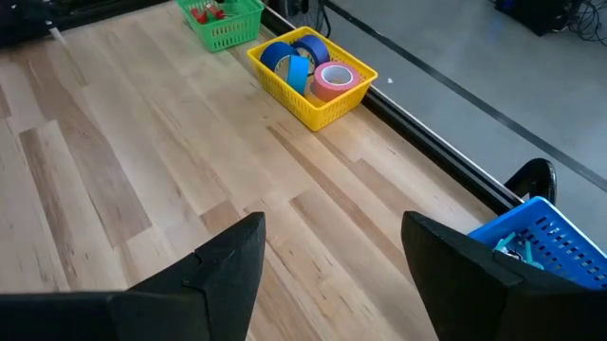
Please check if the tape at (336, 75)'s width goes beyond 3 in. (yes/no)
No.
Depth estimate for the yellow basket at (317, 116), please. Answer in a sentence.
The yellow basket at (317, 116) is at a depth of 380 mm.
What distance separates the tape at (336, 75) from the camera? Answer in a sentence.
Relative to the camera, the tape at (336, 75) sits at a depth of 418 mm.
